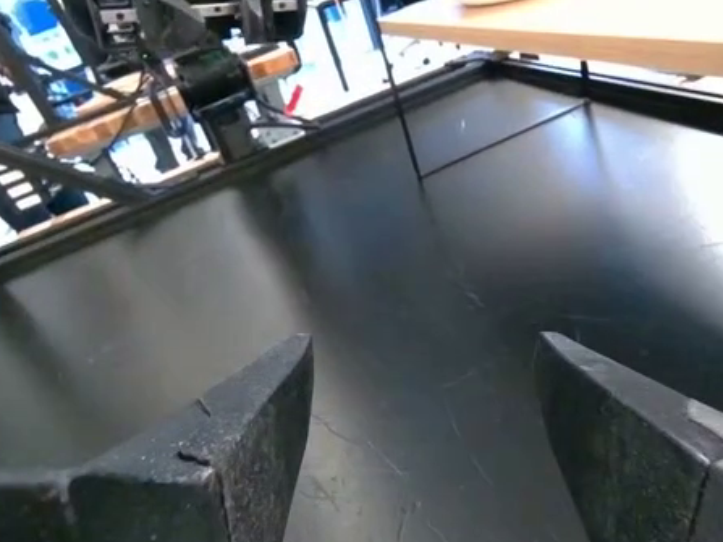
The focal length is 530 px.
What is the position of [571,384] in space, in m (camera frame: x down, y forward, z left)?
(0.019, 0.088, -0.036)

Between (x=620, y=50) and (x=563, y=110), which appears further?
(x=563, y=110)

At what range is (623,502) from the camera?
7.4cm

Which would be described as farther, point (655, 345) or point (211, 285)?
point (211, 285)

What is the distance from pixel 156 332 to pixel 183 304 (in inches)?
1.35

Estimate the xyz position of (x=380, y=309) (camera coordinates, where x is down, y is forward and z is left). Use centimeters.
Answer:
(2.6, 35.4, -1.3)

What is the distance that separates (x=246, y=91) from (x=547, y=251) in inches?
18.01

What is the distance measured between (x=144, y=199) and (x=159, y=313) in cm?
26.6

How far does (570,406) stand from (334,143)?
2.092 feet

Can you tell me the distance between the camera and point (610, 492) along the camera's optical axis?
7.7cm

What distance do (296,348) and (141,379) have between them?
32.0 cm

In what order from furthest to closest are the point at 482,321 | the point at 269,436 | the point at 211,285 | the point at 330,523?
1. the point at 211,285
2. the point at 482,321
3. the point at 330,523
4. the point at 269,436

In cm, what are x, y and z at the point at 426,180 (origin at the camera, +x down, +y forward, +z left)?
(-8.6, 50.0, -6.2)

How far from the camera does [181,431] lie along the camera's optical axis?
68mm

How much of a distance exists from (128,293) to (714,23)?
0.490m

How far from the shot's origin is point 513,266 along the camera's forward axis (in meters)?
0.344

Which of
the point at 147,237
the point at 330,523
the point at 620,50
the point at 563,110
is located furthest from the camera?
the point at 147,237

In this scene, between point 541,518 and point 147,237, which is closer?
point 541,518

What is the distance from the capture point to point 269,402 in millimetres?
77

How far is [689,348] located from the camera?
24.4 centimetres

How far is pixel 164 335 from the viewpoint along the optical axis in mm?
420

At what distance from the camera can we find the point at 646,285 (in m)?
0.288

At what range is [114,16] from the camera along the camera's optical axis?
17.47 inches
